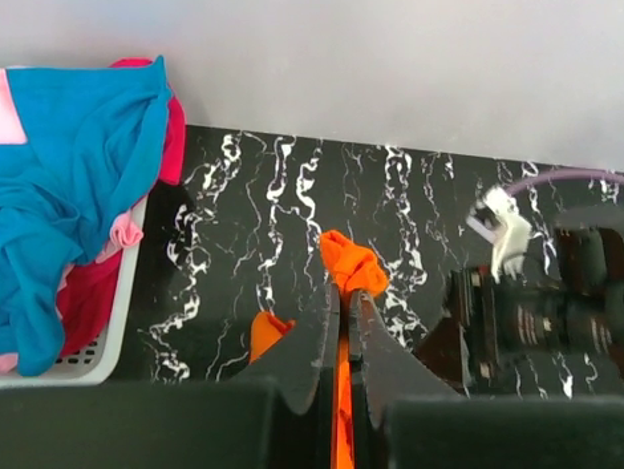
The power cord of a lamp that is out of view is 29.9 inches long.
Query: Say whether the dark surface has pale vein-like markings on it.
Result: Yes, the dark surface has white vein-like markings.
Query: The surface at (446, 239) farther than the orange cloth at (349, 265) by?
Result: 55.3 centimeters
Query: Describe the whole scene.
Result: A gripper reaches over a black, marble-patterned surface, with bright orange fabric at its jaws. On the left, a white basket holds blue, red and pink fabric, and on the right there is a blurry dark mechanical device. A plain pale wall runs along the back.
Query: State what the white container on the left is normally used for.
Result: Holding and carrying items such as laundry
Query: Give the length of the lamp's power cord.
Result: 29.9 inches
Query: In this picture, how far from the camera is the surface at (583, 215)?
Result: 36.7 centimeters
